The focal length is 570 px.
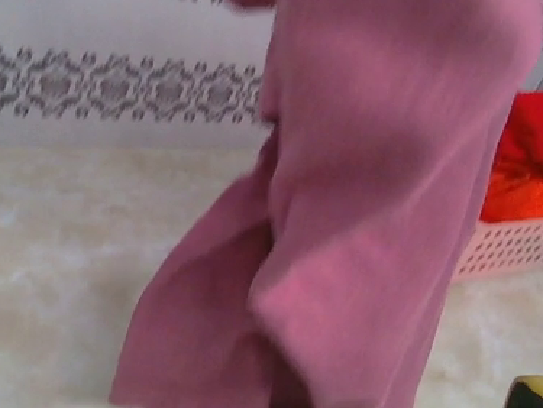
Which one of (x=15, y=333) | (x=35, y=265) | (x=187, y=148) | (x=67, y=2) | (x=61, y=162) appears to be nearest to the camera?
(x=15, y=333)

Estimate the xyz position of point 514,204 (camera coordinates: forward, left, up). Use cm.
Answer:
(62.6, -25.5, 0.0)

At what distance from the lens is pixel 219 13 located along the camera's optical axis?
57.0 cm

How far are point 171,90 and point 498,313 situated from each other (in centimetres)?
39.5

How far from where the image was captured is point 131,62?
558 millimetres

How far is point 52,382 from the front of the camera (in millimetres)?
355

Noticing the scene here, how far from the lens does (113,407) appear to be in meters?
0.355

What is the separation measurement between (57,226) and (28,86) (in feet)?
0.490

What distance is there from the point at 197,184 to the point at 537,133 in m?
0.382

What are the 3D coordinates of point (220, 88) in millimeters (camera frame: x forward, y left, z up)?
(625, 57, 127)

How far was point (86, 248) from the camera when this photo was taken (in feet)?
1.527

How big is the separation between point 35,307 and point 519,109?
565 mm

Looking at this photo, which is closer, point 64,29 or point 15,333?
point 15,333

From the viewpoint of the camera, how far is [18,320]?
38.6cm

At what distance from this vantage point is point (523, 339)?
0.545 meters

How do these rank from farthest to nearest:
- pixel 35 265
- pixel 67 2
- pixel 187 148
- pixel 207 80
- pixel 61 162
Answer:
1. pixel 187 148
2. pixel 207 80
3. pixel 61 162
4. pixel 67 2
5. pixel 35 265

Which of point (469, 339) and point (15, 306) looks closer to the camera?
point (15, 306)

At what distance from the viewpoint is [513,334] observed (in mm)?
547

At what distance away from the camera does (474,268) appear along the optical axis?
57.6 centimetres

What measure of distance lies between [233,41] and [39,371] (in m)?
0.385

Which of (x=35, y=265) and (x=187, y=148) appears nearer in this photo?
(x=35, y=265)

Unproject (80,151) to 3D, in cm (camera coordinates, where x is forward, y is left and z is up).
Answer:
(58.1, 20.1, 5.6)

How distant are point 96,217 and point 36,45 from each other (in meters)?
0.170
